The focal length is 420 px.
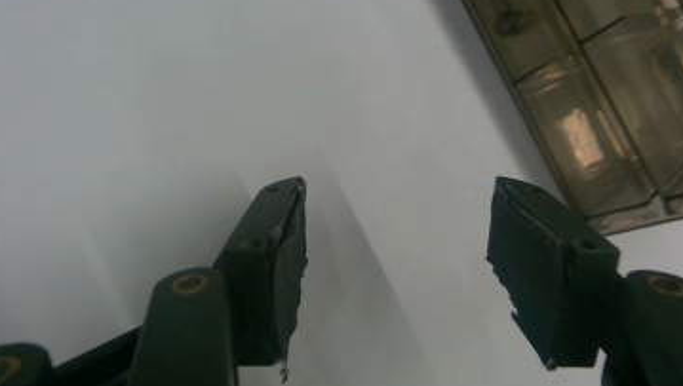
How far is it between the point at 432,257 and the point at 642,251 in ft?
0.481

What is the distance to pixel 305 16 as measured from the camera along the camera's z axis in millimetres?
149

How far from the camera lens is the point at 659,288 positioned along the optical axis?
0.062 meters

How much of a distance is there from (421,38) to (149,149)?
11.9cm

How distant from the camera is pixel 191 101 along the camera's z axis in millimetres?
121

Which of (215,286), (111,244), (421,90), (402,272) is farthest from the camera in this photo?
(421,90)

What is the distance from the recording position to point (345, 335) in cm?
12.6

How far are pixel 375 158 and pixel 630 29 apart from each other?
10.9 cm

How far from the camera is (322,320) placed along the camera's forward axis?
0.123m

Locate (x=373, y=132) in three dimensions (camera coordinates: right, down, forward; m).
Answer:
(0.012, -0.022, 0.150)

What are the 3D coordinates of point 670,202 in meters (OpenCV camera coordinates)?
(0.130, 0.004, 0.156)

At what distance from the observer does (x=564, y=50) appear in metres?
0.170

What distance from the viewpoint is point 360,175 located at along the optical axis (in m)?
0.142

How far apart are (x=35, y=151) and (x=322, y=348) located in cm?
8.9

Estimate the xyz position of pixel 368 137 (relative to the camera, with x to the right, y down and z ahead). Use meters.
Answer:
(0.010, -0.020, 0.148)

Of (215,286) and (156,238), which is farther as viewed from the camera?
(156,238)

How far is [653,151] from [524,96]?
0.190 ft

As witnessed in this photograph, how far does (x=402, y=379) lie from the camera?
13.2cm

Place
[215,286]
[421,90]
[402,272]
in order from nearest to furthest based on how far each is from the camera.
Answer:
[215,286] < [402,272] < [421,90]

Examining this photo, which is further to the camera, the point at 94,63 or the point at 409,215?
the point at 409,215

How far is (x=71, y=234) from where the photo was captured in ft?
0.326

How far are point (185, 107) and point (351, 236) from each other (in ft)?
0.207
